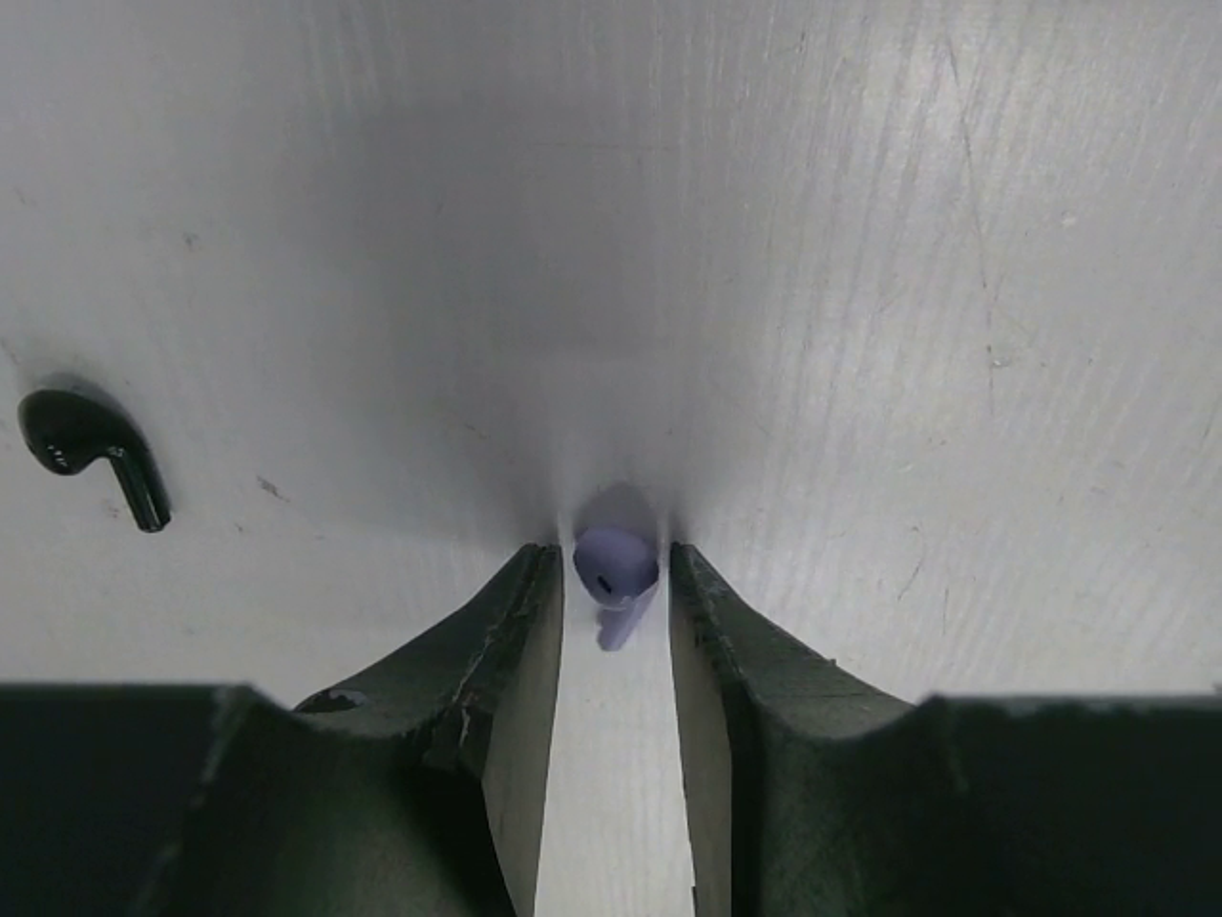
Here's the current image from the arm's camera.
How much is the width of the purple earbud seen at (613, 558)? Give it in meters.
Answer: 0.014 m
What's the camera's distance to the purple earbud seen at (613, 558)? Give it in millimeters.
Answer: 146 mm
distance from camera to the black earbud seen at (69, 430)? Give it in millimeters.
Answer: 131 mm
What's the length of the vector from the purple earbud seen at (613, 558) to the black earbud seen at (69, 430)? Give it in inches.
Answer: 4.0 in
